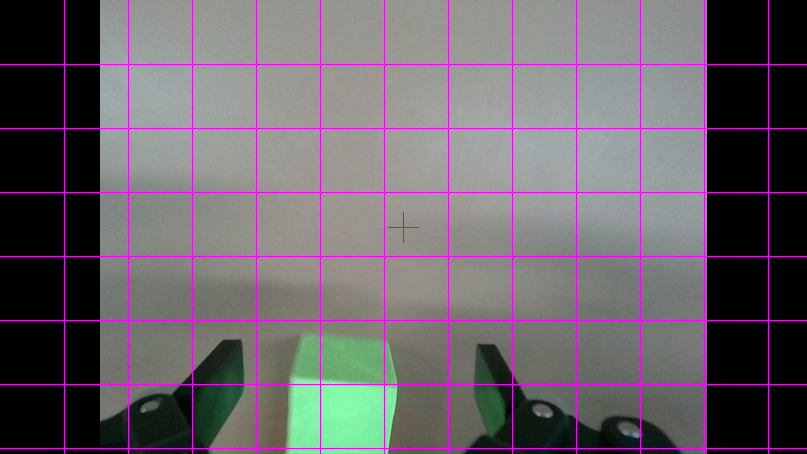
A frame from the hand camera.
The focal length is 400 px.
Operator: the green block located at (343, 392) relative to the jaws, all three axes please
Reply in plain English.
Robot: The hand-frame displacement from the fingertips to the green block located at (343, 392) is 1.3 cm to the left, 4.4 cm down and 5.5 cm forward.
